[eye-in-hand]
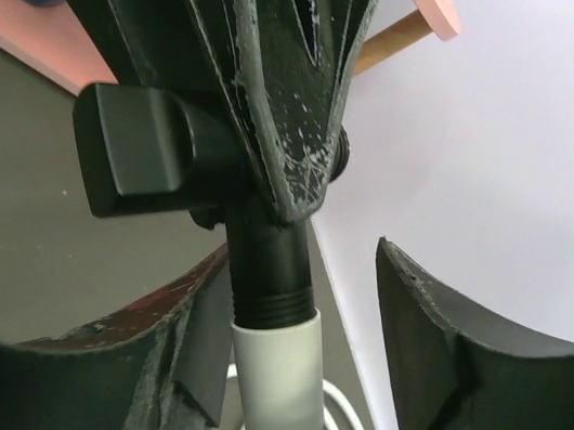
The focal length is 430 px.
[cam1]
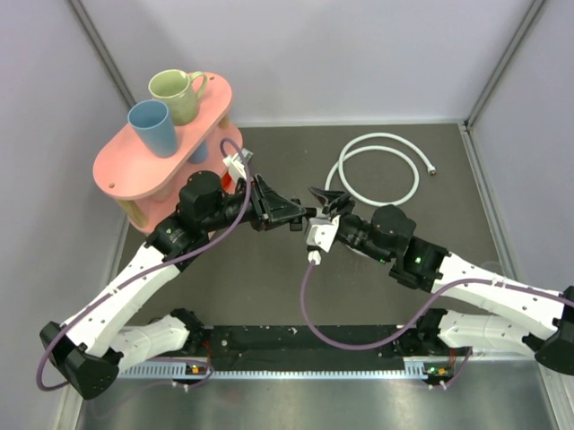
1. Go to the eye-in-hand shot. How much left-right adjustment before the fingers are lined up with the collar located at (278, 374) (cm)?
left by 0.6
